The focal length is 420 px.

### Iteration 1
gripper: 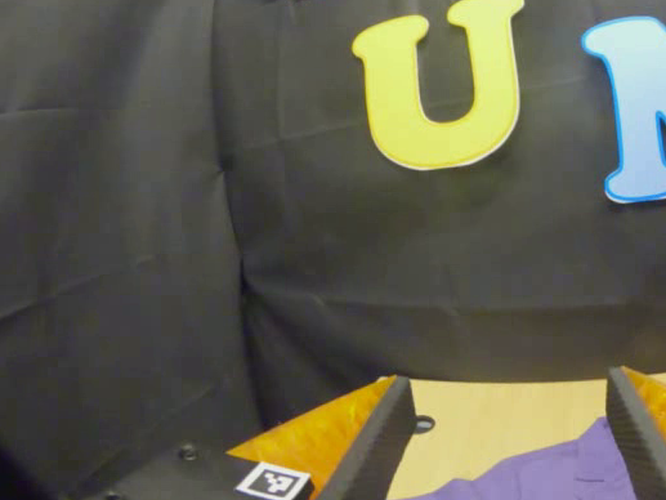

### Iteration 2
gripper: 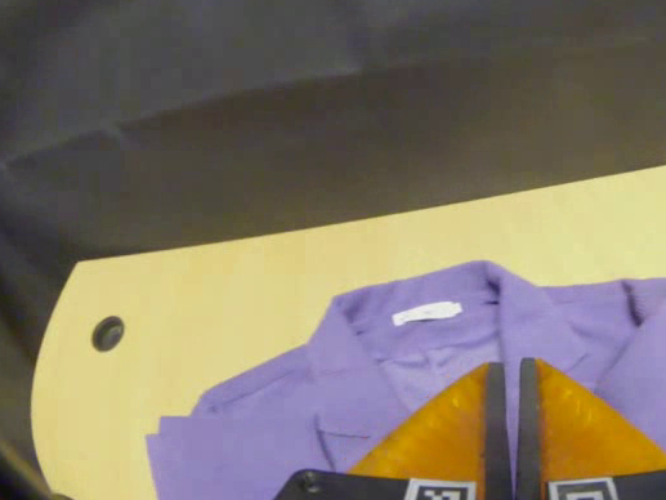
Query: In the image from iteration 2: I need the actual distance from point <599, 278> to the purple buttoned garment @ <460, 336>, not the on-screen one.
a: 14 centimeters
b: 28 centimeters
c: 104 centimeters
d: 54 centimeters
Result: a: 14 centimeters
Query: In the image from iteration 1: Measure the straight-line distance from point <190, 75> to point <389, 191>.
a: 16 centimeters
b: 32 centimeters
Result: b: 32 centimeters
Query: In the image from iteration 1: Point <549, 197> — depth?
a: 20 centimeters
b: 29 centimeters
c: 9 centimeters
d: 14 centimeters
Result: b: 29 centimeters
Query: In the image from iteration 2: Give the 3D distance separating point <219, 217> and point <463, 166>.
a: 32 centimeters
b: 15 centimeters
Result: a: 32 centimeters
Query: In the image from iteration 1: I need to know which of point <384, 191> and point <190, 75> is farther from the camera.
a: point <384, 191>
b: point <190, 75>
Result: b: point <190, 75>
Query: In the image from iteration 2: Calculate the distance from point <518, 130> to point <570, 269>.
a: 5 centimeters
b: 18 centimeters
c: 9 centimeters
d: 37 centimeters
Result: b: 18 centimeters
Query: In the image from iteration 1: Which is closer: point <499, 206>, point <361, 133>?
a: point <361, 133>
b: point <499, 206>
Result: b: point <499, 206>
